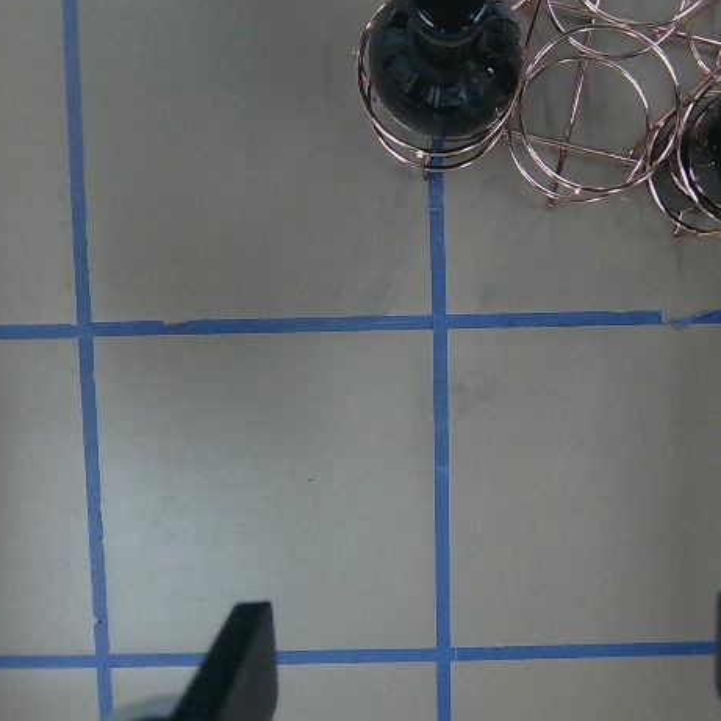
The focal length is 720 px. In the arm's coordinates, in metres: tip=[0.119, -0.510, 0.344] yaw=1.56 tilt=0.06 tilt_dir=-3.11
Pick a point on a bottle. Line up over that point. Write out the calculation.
Bottle: at (444, 41)
Spot straight below the gripper: (457, 415)
Error right in the picture ≈ -0.007 m
Error up in the picture ≈ 0.158 m
Picture right, in the arm's axes = (cos(yaw), sin(yaw)) = (cos(1.56), sin(1.56)) = (0.011, 1.000)
Picture up, in the arm's axes = (-sin(yaw), cos(yaw)) = (-1.000, 0.011)
Move = error right * picture right + error up * picture up = -0.007 * (0.011, 1.000) + 0.158 * (-1.000, 0.011) = (-0.158, -0.005) m
Goal = tip + move = (0.119, -0.510) + (-0.158, -0.005) = (-0.039, -0.515) m
Length of the move = sqrt((-0.158)^2 + (-0.005)^2) = 0.158 m
Lined up before moving (within 0.02 m)? 0.158 >= 0.02, so no
